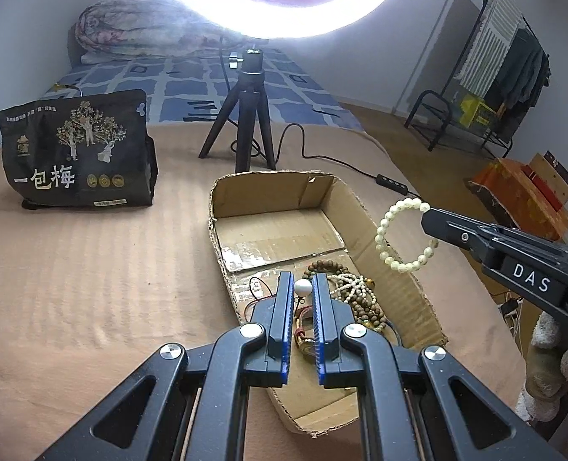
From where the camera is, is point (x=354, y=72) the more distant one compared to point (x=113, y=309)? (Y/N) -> Y
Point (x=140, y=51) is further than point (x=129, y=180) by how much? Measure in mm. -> roughly 426 millimetres
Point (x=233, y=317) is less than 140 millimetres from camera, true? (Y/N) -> N
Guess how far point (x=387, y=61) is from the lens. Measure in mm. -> roughly 1520 millimetres
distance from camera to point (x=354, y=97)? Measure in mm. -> roughly 1741 millimetres
